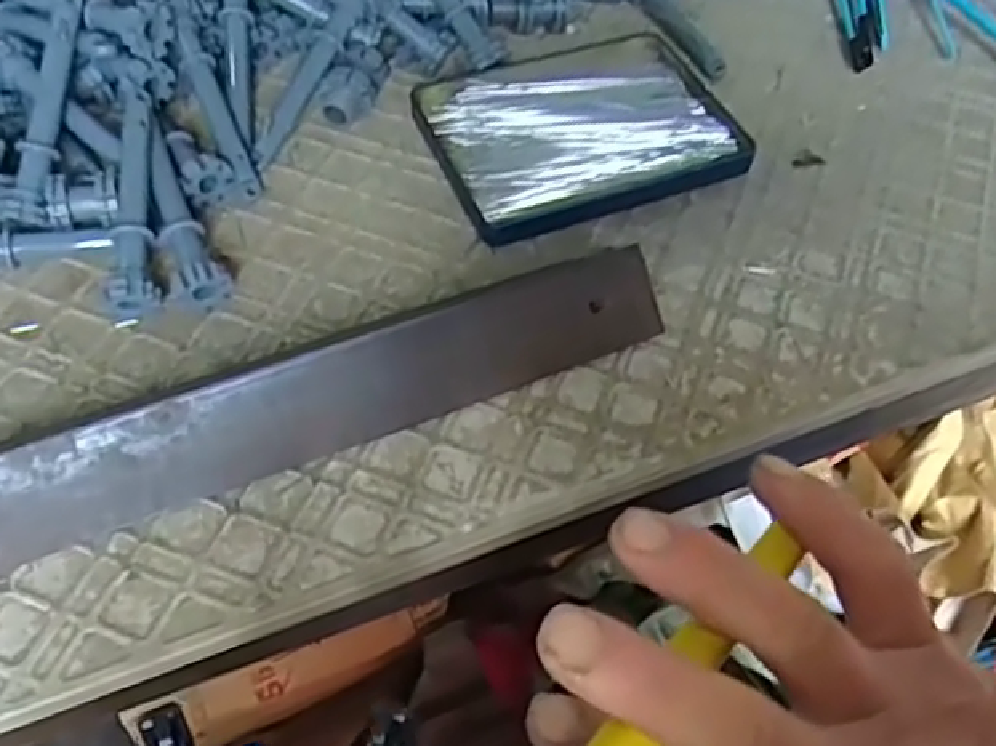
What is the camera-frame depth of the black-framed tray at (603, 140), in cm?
42.9
